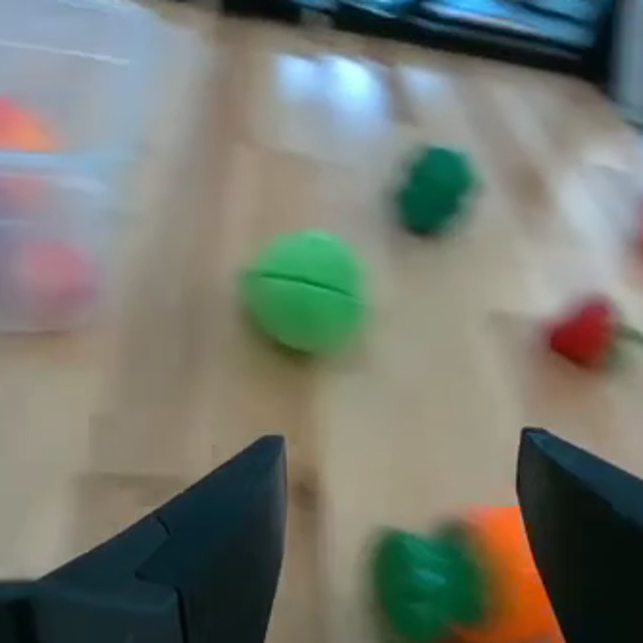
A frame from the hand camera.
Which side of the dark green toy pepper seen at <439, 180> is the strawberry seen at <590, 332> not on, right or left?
Left
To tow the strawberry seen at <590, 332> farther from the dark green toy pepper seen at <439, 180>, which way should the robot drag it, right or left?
Right
